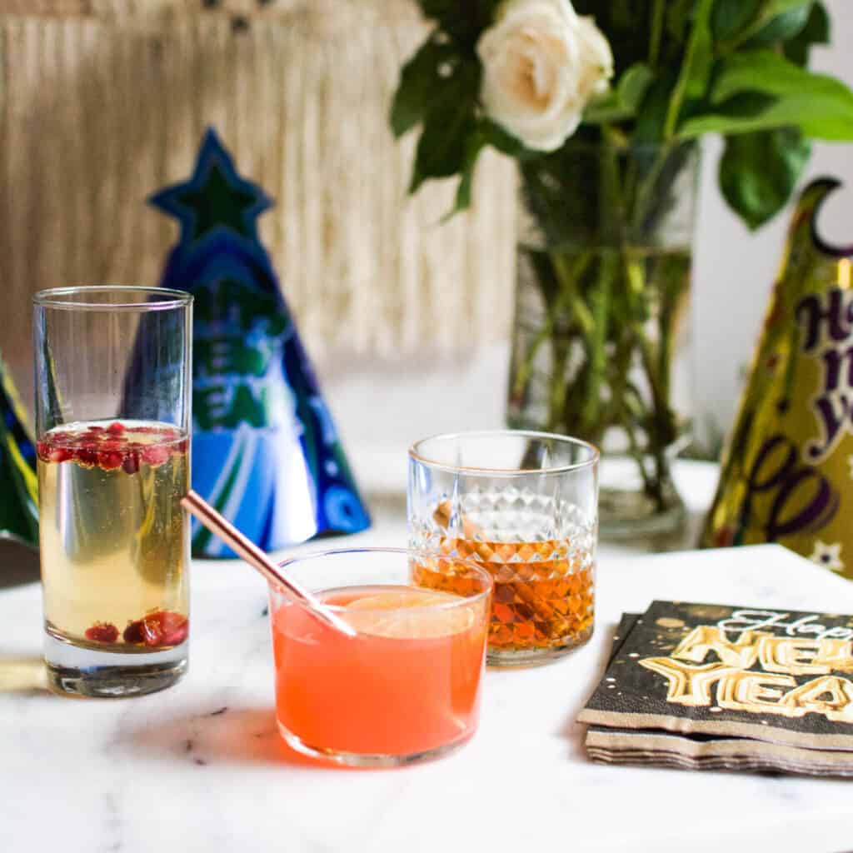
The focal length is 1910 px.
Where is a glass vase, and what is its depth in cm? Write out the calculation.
Pixel: (610, 317)
Opposite edges: (600, 140), (624, 536)
Apparent size = √((624 - 600)² + (536 - 140)²) = 397 px
True size ≈ 21.6 cm
Depth = focal length × true size / apparent size = 1910 × 21.6 / 397 = 103.9 cm
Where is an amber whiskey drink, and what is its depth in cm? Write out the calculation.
Pixel: (512, 531)
Opposite edges: (466, 432), (569, 649)
Apparent size = √((569 - 466)² + (649 - 432)²) = 240 px
True size ≈ 10.0 cm
Depth = focal length × true size / apparent size = 1910 × 10.0 / 240 = 79.6 cm
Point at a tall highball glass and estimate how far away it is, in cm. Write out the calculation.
Pixel: (112, 485)
Opposite edges: (112, 286), (115, 693)
Apparent size = √((115 - 112)² + (693 - 286)²) = 407 px
True size ≈ 15.6 cm
Depth = focal length × true size / apparent size = 1910 × 15.6 / 407 = 73.2 cm
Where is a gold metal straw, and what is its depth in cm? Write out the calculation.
Pixel: (259, 561)
Opposite edges: (182, 497), (355, 636)
Apparent size = √((355 - 182)² + (636 - 497)²) = 222 px
True size ≈ 8.1 cm
Depth = focal length × true size / apparent size = 1910 × 8.1 / 222 = 69.7 cm
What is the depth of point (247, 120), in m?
1.14
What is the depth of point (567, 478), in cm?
79.6
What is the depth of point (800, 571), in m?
0.89
